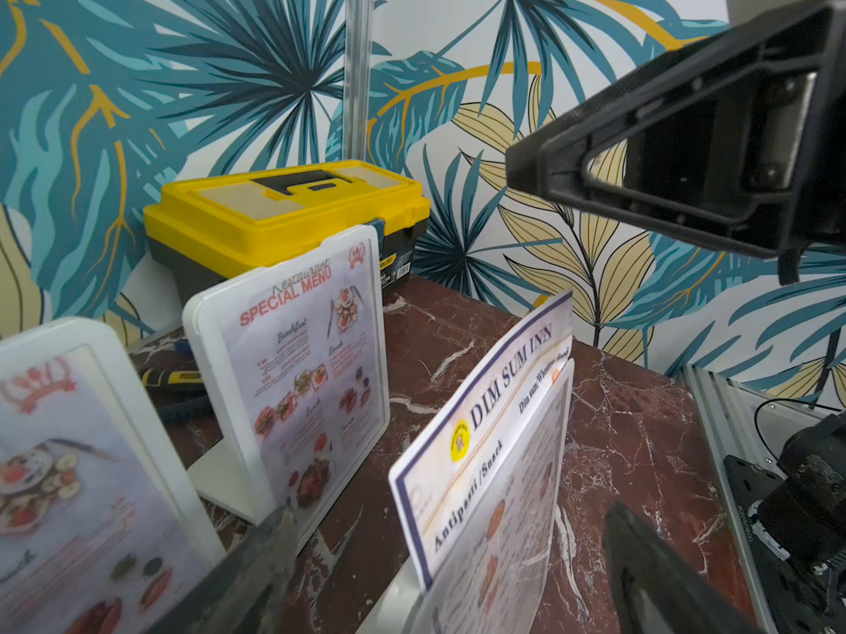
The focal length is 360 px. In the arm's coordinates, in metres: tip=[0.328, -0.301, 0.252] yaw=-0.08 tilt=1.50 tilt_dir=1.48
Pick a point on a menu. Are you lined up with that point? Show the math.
Menu: at (444, 474)
Spot straight below the gripper: (436, 557)
Gap right in the image ~ 0.000 m
Gap up in the image ~ 0.015 m
Image right, in the arm's axes = (cos(yaw), sin(yaw)) = (cos(-0.08), sin(-0.08)) = (0.997, -0.080)
Image up, in the arm's axes = (-sin(yaw), cos(yaw)) = (0.080, 0.997)
Move = gap right * image right + gap up * image up = 0.000 * (0.997, -0.080) + 0.015 * (0.080, 0.997) = (0.001, 0.015) m
Goal = tip + move = (0.328, -0.301) + (0.001, 0.015) = (0.329, -0.286) m
Distance to move = sqrt(0.001**2 + 0.015**2) = 0.015 m
Lined up (within 0.02 m)? 0.015 < 0.02, so yes
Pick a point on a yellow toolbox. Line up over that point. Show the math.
Yellow toolbox: at (226, 225)
Spot straight below the gripper: (436, 557)
Gap right in the image ~ -0.208 m
Gap up in the image ~ 0.278 m
Image right, in the arm's axes = (cos(yaw), sin(yaw)) = (cos(-0.08), sin(-0.08)) = (0.997, -0.080)
Image up, in the arm's axes = (-sin(yaw), cos(yaw)) = (0.080, 0.997)
Move = gap right * image right + gap up * image up = -0.208 * (0.997, -0.080) + 0.278 * (0.080, 0.997) = (-0.185, 0.294) m
Goal = tip + move = (0.328, -0.301) + (-0.185, 0.294) = (0.143, -0.007) m
Distance to move = sqrt((-0.185)**2 + 0.294**2) = 0.347 m
Lined up already (within 0.02 m)? 0.347 >= 0.02, so no
